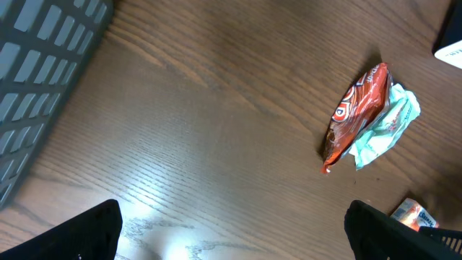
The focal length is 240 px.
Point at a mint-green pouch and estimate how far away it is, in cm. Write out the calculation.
Position in the image: (376, 139)
Endpoints: (357, 169), (411, 92)
Apparent span = sqrt((411 - 357)**2 + (169 - 92)**2) = 94 px
Physical span ~ 12.4 cm
Distance from the camera = focal length * physical span / apparent span = 240 * 12.4 / 94 = 31.7 cm
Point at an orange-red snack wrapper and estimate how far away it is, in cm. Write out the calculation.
Position in the image: (364, 104)
Endpoints: (339, 104), (365, 128)
Apparent span = sqrt((365 - 339)**2 + (128 - 104)**2) = 35 px
Physical span ~ 4.7 cm
Distance from the camera = focal length * physical span / apparent span = 240 * 4.7 / 35 = 32.2 cm
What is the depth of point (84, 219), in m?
0.074
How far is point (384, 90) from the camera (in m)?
0.300
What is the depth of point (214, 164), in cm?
32.1
